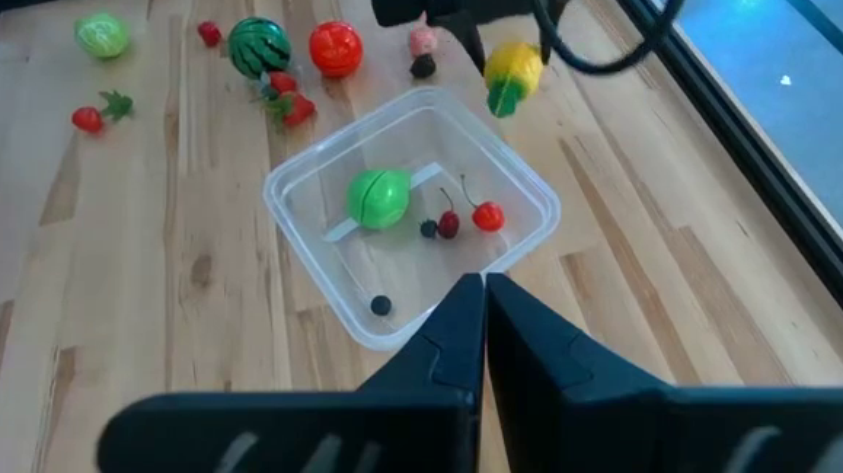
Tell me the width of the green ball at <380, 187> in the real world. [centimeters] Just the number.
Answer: 4.9
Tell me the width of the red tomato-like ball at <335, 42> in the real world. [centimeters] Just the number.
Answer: 5.3
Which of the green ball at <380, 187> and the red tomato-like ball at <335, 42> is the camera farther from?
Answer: red tomato-like ball
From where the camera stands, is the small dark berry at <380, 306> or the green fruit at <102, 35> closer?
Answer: small dark berry
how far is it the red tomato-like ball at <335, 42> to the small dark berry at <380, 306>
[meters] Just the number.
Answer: 0.272
